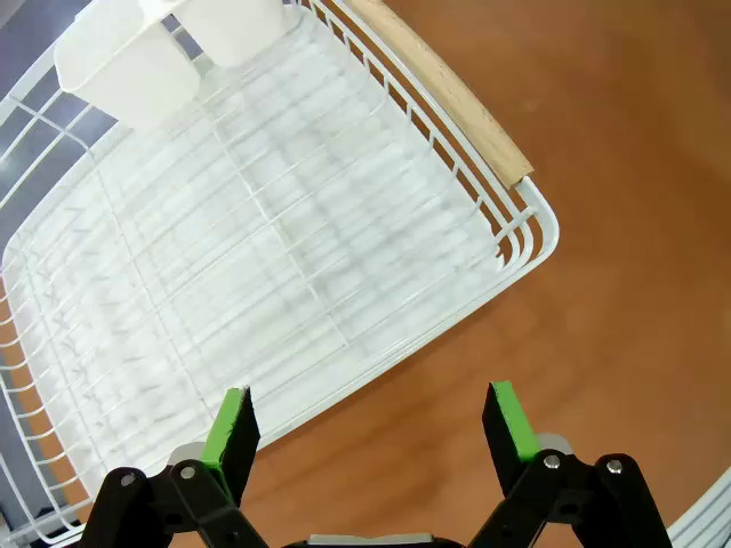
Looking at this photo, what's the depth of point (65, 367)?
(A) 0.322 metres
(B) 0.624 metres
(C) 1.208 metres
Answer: (A)
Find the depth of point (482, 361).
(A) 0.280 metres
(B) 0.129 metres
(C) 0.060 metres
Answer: (A)
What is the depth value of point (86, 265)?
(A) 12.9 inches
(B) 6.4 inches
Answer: (A)
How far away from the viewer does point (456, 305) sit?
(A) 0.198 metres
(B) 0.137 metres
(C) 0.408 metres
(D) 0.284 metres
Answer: (D)
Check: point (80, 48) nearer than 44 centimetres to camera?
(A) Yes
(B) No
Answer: (A)
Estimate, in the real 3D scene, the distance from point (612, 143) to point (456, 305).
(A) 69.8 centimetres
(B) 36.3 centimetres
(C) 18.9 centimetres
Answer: (C)
